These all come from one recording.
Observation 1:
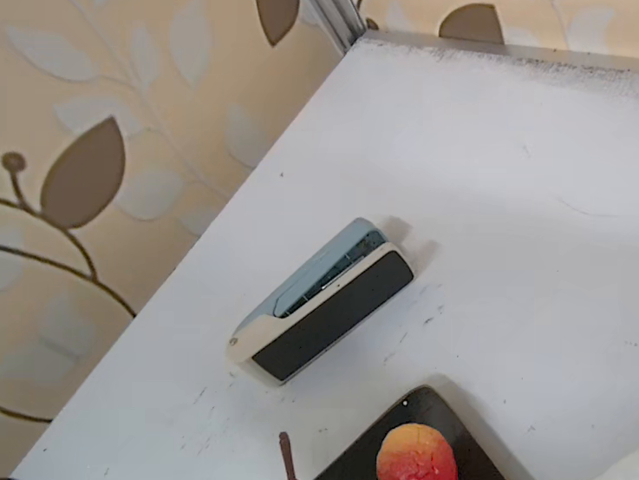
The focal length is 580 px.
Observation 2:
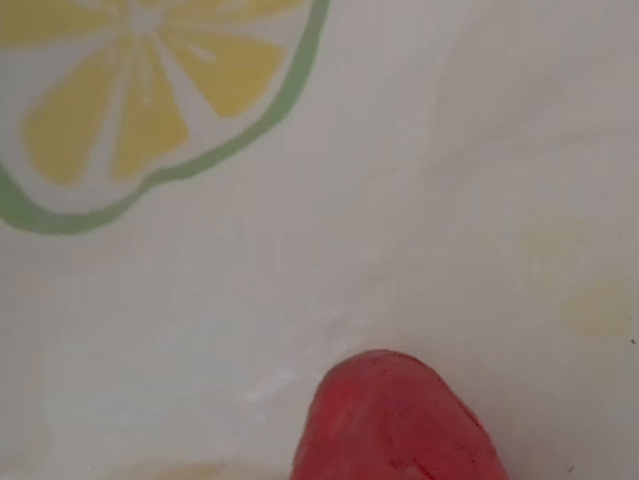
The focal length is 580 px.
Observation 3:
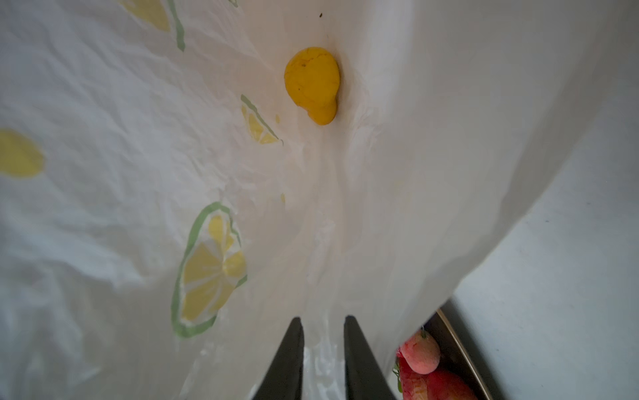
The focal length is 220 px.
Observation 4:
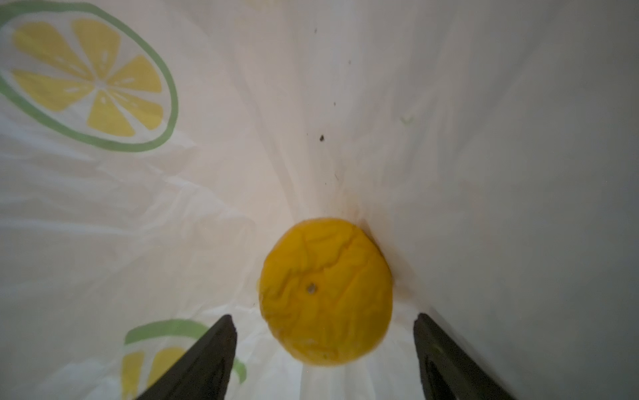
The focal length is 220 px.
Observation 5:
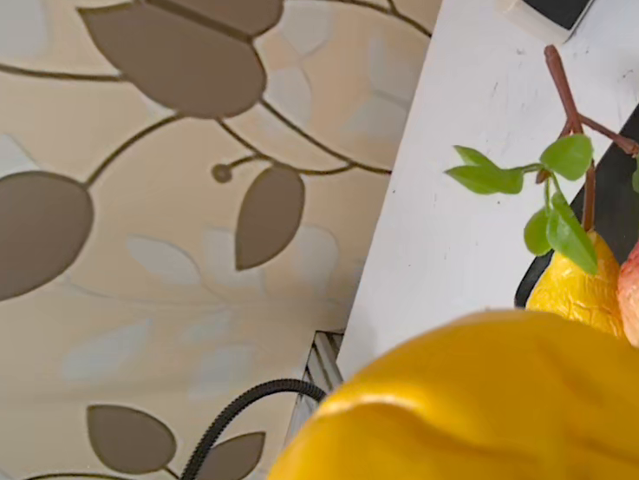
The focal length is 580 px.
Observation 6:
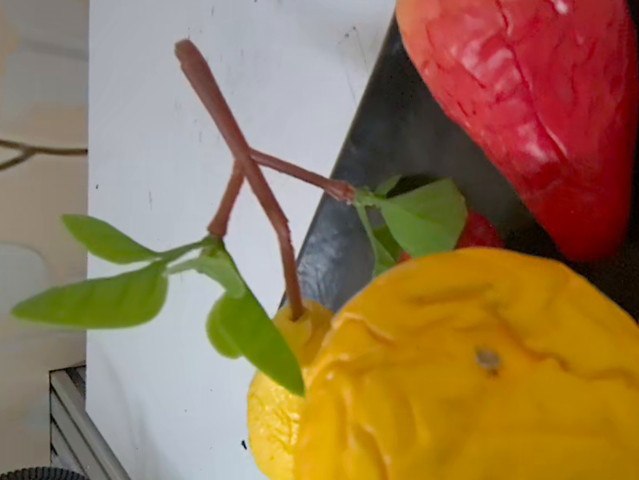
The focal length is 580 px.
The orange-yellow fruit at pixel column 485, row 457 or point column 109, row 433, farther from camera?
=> point column 109, row 433
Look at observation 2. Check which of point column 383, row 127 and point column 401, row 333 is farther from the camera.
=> point column 383, row 127
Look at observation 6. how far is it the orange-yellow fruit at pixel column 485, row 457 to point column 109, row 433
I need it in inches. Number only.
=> 19.2
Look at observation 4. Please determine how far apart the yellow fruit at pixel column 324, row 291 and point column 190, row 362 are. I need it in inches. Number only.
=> 1.8
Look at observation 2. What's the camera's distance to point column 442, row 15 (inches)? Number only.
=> 8.4
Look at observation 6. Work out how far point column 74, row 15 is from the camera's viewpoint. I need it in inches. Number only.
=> 21.6
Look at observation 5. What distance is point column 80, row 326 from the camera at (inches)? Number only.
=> 26.0
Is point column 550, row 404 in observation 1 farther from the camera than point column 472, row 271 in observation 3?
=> yes
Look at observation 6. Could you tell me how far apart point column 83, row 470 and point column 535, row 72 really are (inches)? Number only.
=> 22.1
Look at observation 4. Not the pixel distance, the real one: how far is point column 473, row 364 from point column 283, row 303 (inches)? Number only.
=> 2.5
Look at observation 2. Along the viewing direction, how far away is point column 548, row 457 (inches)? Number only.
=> 5.2
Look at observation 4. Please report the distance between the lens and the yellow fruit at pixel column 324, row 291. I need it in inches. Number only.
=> 3.4
